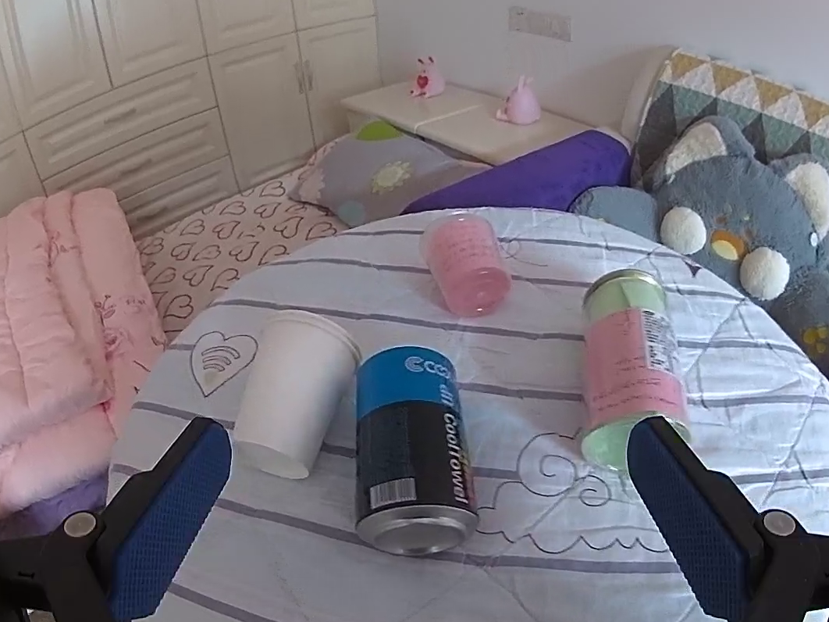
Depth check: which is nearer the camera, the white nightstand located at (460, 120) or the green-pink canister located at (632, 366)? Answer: the green-pink canister
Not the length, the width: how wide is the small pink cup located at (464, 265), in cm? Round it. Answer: 6 centimetres
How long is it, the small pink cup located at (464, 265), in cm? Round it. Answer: 9 centimetres
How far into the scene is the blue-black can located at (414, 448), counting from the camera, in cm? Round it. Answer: 23 centimetres
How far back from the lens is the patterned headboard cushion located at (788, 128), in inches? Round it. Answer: 29 inches
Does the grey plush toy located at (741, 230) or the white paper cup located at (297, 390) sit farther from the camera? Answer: the grey plush toy
